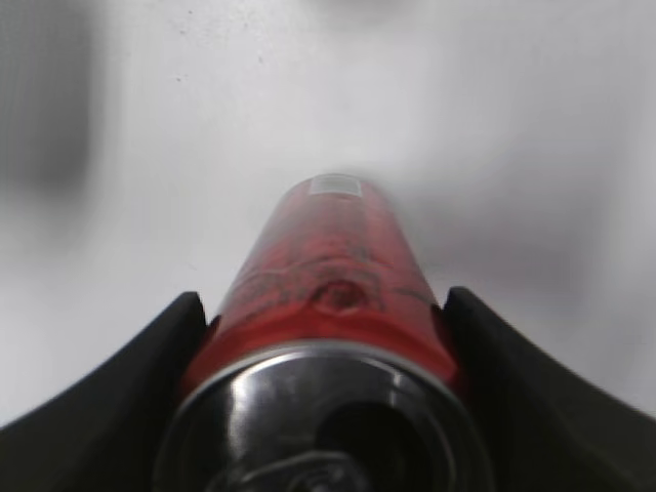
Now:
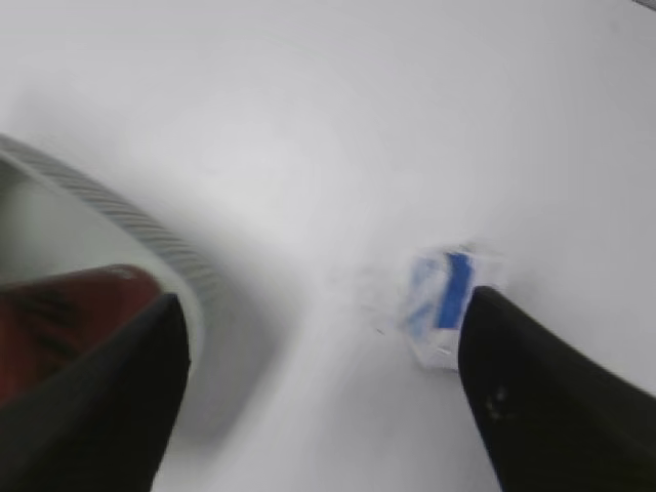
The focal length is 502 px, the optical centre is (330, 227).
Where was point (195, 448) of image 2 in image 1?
[83, 228]
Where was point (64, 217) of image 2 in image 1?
out of view
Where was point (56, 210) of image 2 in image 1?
out of view
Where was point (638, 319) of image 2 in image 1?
out of view
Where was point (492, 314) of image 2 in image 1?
on the gripper
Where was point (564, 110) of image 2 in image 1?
out of view
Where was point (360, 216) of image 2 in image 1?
out of view
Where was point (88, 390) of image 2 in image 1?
on the gripper
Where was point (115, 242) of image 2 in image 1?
out of view
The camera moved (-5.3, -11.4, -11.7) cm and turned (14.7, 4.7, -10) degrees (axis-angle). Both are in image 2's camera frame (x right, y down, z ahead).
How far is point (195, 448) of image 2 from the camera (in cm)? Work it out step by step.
In image 1: (83, 228)
Lens distortion: small
Corrected for the turn = (83, 228) rotated by (-14.7, -4.7, 10) degrees = (15, 312)
Shift in x = 15 - 195 = -180 px
Pixels from centre = 15 - 330 = -315 px
Depth = (focal length * move right - pixels from centre * move ahead) / shift = (502 * (-5.3) - (-315) * (-11.7)) / (-180) = (-2660.6 - 3685.5) / (-180) = -6346.1 / (-180) = 35.3 cm
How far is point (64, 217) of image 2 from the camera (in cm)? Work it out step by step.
In image 1: out of view, so can't triangulate
Depth ~ 36.1 cm
